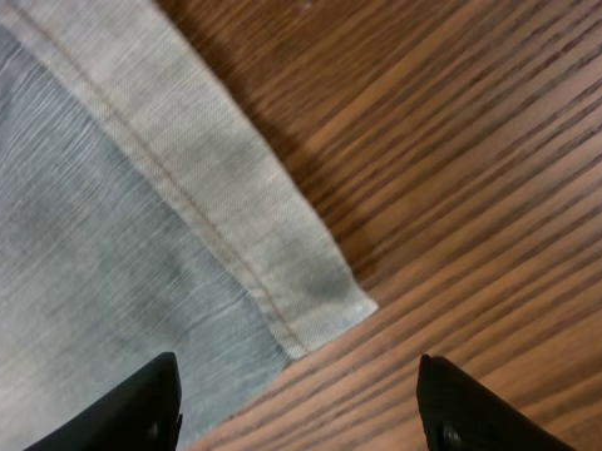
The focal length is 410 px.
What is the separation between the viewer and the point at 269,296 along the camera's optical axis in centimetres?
13.3

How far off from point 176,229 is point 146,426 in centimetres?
6.9

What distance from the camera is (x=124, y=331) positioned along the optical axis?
14.9cm

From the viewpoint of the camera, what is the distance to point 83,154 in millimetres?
126

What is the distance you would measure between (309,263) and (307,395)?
0.06 meters

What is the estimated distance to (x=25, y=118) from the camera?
0.12m

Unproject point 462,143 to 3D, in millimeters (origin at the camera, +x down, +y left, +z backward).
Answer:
(-24, -46, -116)

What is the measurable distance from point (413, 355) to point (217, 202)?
0.09 meters

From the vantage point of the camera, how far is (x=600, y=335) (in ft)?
0.45

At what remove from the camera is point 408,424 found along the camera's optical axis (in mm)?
157

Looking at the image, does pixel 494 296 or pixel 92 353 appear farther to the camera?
pixel 92 353

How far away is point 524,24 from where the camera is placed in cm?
10.3

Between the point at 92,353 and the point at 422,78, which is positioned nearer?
the point at 422,78

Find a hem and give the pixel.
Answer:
[188, 177]

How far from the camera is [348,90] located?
0.370ft

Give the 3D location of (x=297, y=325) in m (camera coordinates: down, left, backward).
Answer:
(0.032, 0.001, -0.133)

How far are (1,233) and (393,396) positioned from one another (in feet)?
0.49

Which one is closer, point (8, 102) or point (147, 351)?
point (8, 102)
